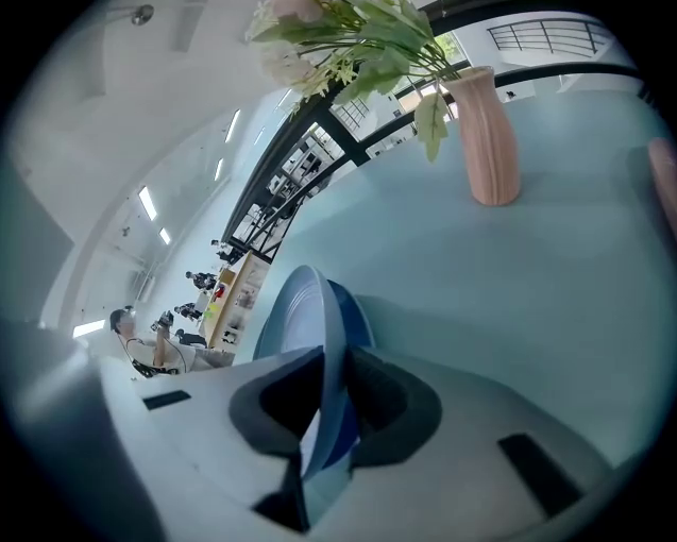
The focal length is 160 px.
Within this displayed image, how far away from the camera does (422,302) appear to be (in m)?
0.150

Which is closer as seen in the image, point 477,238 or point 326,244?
point 477,238

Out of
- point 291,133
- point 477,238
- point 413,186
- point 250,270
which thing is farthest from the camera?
point 250,270

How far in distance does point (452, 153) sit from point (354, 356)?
0.333 m

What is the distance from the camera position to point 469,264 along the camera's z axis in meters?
0.131

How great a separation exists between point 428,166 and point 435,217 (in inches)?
5.07

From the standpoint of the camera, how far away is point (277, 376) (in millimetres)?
66

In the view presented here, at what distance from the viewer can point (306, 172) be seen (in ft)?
9.940

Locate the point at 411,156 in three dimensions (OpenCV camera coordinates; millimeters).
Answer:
(156, -241, 277)

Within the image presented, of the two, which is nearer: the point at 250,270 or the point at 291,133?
the point at 291,133

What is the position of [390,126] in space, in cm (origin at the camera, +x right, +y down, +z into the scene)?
(15.9, -43.5, 37.1)

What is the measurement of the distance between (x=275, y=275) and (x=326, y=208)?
0.250 m

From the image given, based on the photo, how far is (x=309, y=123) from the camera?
39.5 centimetres

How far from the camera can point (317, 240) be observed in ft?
1.247

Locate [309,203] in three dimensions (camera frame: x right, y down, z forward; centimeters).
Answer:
(-11.3, -26.4, 59.2)

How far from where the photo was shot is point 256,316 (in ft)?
1.407

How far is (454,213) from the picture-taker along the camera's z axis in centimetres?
16.4

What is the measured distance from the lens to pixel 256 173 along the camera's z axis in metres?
0.617

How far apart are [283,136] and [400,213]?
0.518m

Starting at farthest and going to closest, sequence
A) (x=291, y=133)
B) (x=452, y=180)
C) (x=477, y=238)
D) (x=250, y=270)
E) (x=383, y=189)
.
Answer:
(x=250, y=270) > (x=291, y=133) > (x=383, y=189) > (x=452, y=180) > (x=477, y=238)

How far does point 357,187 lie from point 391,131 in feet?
0.809

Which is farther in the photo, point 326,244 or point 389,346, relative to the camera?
point 326,244

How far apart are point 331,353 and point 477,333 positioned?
0.119 m
